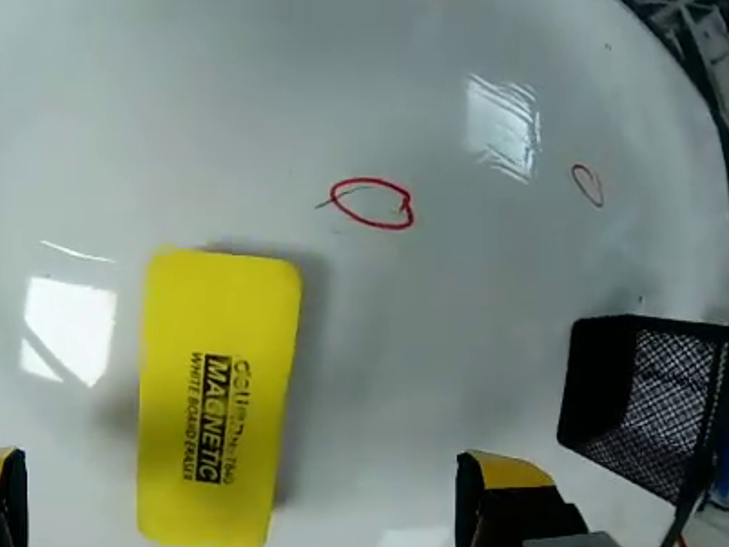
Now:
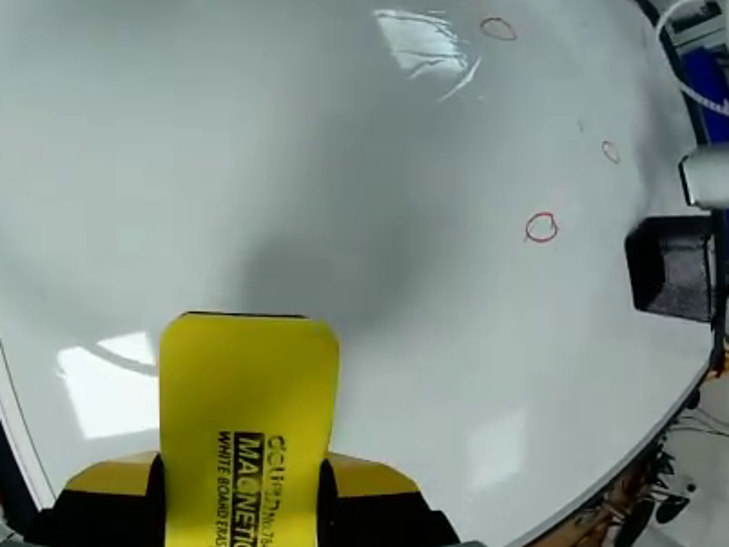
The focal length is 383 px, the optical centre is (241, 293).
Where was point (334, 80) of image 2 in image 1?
out of view
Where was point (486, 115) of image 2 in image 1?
[330, 32]
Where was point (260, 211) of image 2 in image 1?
out of view
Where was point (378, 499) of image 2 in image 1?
on the gripper
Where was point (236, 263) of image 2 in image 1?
out of view
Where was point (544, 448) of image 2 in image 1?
out of view
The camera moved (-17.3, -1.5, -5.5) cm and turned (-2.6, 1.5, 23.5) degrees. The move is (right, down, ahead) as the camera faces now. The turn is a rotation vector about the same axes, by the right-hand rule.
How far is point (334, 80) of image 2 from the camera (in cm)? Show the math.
Same point in image 1: out of view, so can't triangulate
Depth ~ 18.5 cm
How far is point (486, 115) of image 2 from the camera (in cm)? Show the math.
Same point in image 1: (330, 32)
Lens distortion: too large to triangulate
Depth ~ 19.0 cm
